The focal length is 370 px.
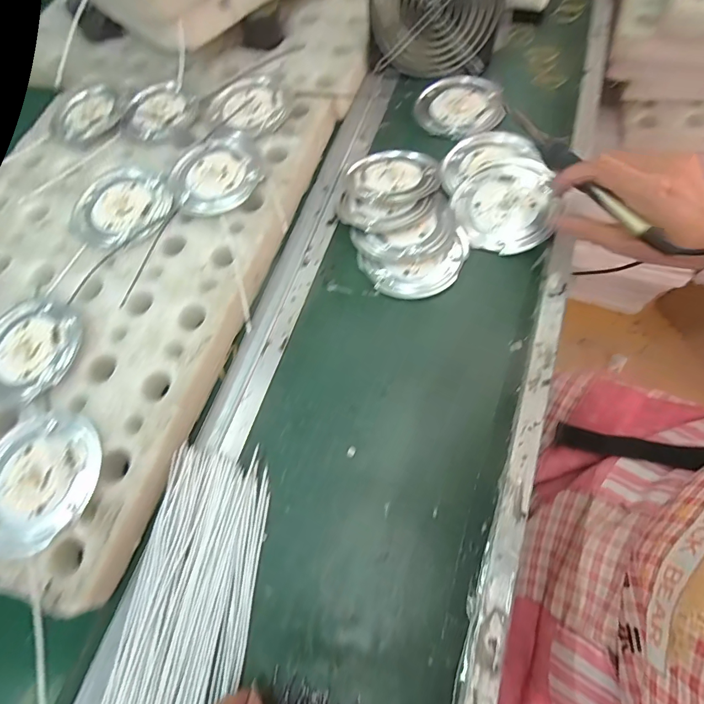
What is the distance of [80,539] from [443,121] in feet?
1.804

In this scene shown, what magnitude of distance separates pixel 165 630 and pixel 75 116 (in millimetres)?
580

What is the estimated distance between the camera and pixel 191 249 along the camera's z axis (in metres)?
0.378

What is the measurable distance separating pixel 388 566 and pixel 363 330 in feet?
0.648

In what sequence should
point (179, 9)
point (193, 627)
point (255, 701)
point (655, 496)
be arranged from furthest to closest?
point (179, 9), point (655, 496), point (193, 627), point (255, 701)

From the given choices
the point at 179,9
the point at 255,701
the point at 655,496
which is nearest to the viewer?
the point at 255,701

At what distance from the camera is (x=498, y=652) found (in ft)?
0.832

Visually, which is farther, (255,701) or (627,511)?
(627,511)

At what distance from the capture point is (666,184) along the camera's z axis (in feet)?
0.900

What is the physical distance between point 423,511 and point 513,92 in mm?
495

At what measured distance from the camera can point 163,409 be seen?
12.51 inches

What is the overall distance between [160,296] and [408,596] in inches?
13.26

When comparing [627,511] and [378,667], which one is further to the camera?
[627,511]

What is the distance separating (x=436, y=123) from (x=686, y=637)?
0.501 m

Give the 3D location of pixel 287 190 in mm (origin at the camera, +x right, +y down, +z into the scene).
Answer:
(-69, -172, 398)

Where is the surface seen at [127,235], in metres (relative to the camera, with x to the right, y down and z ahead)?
(-0.235, -0.122, 0.391)

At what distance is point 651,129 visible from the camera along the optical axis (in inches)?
23.37

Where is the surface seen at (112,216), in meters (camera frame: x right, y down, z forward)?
(-0.257, -0.146, 0.399)

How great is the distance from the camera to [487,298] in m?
0.355

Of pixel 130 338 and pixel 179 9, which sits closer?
pixel 130 338

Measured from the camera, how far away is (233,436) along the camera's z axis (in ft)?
1.084

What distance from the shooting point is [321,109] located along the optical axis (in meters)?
0.437

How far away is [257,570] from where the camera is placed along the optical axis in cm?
28.7
